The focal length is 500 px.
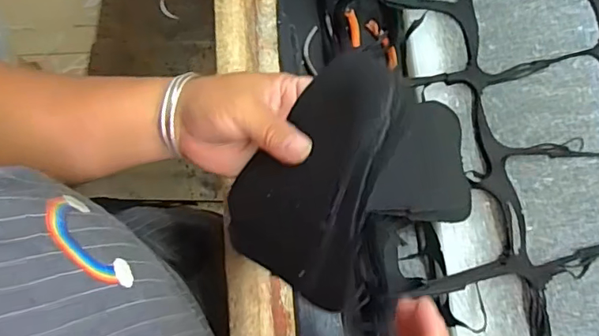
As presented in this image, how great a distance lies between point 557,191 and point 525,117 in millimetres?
82

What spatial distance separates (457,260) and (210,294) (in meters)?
0.257

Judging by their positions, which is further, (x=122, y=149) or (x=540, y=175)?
(x=540, y=175)

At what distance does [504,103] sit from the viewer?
52.3 centimetres

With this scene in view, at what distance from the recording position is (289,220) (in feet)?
1.051

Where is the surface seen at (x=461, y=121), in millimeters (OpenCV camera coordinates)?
(164, -47, 512)

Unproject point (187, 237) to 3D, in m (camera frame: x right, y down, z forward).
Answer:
(-0.137, 0.086, 0.618)

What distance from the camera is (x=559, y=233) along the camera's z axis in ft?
1.576

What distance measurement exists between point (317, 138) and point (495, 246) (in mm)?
251

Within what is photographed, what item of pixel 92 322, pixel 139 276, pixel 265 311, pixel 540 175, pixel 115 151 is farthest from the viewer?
pixel 540 175

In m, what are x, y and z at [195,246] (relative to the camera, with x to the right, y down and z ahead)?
(-0.126, 0.095, 0.610)

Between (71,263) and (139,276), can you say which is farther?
(139,276)

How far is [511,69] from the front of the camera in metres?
0.532

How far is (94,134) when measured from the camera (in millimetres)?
362

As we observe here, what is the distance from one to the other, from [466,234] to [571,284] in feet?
0.337

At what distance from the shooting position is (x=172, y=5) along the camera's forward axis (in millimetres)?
1563

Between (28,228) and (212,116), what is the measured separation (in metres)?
0.136

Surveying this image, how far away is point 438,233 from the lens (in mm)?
482

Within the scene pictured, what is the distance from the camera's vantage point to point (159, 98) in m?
0.364

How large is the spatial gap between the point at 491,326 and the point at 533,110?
22.3 cm

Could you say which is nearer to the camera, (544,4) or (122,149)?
(122,149)

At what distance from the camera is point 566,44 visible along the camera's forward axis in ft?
1.785

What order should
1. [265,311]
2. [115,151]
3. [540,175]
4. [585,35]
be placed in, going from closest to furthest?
[115,151] < [265,311] < [540,175] < [585,35]
